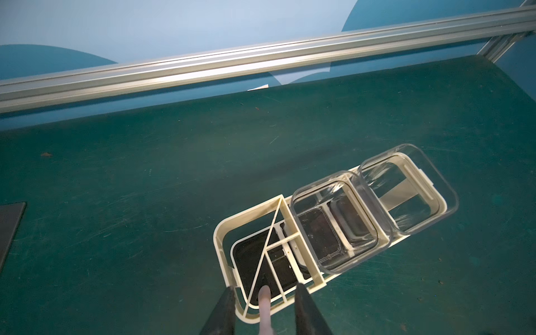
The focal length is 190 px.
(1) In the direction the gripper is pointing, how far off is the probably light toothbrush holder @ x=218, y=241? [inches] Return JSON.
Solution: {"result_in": 2.5}
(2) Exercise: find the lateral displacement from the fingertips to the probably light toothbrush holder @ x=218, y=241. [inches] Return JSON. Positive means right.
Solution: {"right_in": -1.6}
